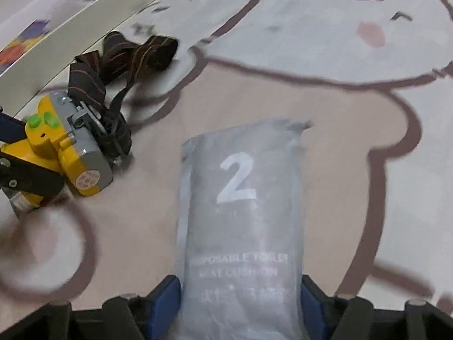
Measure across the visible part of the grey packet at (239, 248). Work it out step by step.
True span ~ 5.8 cm
Endpoints: (177, 248), (304, 249)
Span in the image = sqrt((304 - 177)**2 + (249 - 248)**2) = 127 px
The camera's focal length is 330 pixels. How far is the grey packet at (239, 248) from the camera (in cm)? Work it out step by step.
Depth = focal length * true span / span in the image = 330 * 5.8 / 127 = 15.1 cm
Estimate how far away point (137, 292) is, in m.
0.168
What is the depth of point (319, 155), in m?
0.205
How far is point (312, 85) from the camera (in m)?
0.242
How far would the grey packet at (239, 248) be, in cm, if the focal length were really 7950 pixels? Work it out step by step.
Depth = focal length * true span / span in the image = 7950 * 5.8 / 127 = 363.1 cm
